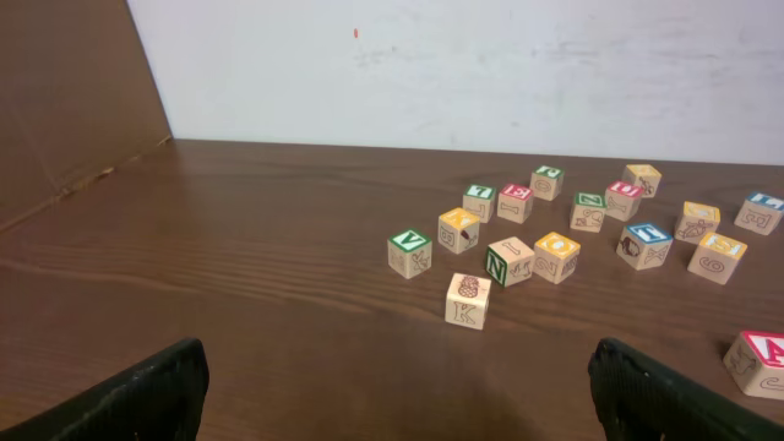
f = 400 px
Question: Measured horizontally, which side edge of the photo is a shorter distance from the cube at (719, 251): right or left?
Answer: right

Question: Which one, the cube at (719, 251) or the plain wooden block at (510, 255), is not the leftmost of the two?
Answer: the cube

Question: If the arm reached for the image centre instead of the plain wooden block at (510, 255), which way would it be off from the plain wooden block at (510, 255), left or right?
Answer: left

